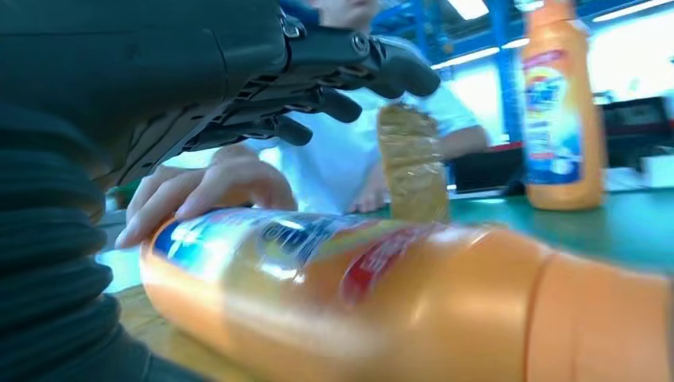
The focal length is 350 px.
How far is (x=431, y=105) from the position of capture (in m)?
0.929

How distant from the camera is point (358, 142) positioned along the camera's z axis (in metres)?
0.840
